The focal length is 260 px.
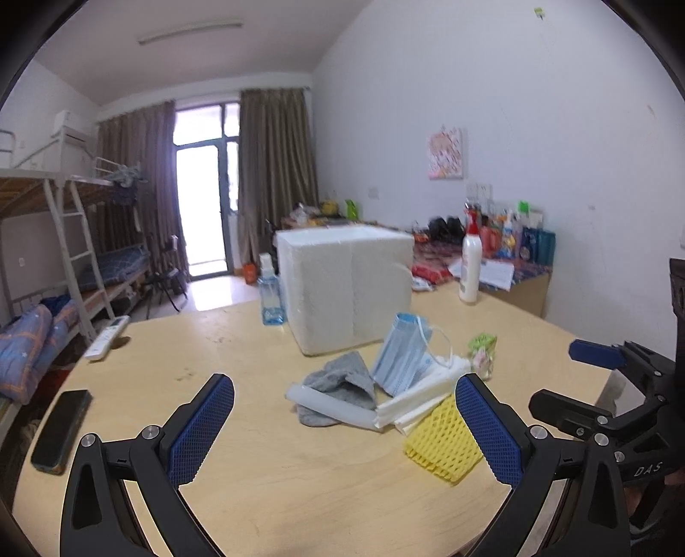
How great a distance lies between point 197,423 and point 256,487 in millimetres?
160

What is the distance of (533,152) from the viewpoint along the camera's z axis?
0.80 m

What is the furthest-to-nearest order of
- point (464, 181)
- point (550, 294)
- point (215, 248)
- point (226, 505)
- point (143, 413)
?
point (215, 248) > point (464, 181) > point (550, 294) > point (143, 413) > point (226, 505)

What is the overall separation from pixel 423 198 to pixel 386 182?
481 millimetres

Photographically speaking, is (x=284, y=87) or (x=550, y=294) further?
(x=284, y=87)

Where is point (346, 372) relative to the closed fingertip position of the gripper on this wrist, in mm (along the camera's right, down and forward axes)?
(3, 47, 148)

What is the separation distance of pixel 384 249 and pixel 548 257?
93.7 cm

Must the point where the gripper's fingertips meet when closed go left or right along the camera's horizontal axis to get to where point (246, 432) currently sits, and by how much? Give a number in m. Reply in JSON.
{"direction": "left", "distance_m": 0.101}

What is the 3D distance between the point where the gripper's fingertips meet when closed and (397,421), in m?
0.14

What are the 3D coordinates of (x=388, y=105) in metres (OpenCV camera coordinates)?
(0.346, -1.502, 1.639)

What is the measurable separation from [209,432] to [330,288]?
27.1cm

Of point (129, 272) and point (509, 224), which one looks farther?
point (129, 272)

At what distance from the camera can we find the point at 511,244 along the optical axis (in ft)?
3.05

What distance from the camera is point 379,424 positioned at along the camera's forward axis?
0.23 m

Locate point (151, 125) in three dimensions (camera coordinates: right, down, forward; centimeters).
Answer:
(-264.3, -235.7, 228.0)

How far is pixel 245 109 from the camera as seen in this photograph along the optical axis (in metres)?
2.77

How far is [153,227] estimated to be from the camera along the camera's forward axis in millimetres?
2768

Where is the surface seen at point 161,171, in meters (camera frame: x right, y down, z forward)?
(-2.464, -1.705, 2.607)

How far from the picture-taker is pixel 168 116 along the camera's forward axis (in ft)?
7.74

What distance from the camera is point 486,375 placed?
0.29m

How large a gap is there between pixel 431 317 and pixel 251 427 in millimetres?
369

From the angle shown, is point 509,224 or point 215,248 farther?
point 215,248

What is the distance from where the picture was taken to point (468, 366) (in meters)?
0.26

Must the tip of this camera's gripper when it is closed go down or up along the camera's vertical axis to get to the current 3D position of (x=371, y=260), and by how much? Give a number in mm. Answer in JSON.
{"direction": "up", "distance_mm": 85}

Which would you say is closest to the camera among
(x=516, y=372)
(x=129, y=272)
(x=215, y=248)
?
(x=516, y=372)

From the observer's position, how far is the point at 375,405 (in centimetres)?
26.6

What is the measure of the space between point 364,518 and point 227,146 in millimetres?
4051
